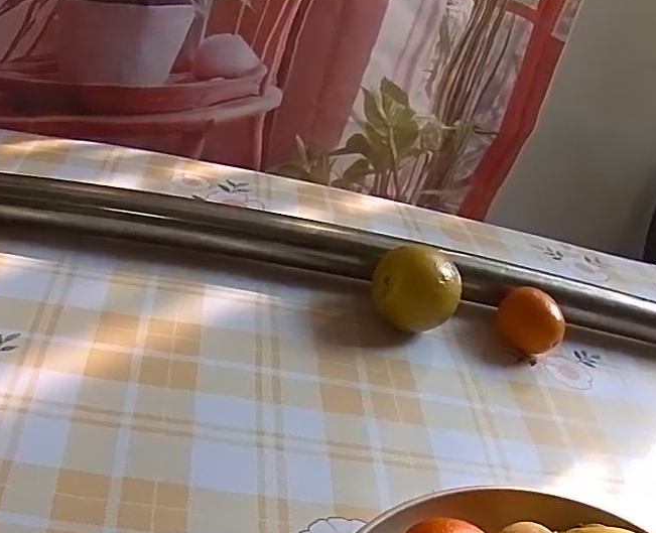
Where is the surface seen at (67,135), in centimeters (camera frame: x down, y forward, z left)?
(-13.5, 69.6, 25.0)

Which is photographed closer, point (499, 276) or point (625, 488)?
point (625, 488)

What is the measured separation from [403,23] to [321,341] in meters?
0.634

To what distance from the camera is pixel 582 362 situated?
0.433m

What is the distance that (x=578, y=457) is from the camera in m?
0.351

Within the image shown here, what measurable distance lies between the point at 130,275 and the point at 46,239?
0.057m

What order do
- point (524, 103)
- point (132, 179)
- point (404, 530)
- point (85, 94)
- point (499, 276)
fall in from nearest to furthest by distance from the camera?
point (404, 530) < point (499, 276) < point (132, 179) < point (85, 94) < point (524, 103)

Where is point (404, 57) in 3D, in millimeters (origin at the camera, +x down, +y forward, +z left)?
(-269, 935, -93)

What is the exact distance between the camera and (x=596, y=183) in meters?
1.605

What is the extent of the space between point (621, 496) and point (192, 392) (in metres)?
0.209

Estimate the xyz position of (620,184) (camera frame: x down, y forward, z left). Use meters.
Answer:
(-0.204, 1.605, -0.647)

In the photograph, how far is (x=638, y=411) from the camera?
0.405 m

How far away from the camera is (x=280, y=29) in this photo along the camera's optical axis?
2.622ft

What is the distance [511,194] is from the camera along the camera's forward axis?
5.287ft

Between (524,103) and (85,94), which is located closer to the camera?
(85,94)

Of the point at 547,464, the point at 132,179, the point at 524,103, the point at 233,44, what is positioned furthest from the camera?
the point at 524,103

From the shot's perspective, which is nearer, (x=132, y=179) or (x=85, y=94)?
(x=132, y=179)

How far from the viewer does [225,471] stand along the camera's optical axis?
283mm

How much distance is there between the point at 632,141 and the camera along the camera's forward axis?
156.4 centimetres

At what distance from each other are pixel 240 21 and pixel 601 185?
109.8 cm

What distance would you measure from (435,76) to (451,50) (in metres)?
0.041

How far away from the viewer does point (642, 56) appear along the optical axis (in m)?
1.478

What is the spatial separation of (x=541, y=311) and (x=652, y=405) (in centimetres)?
9.2
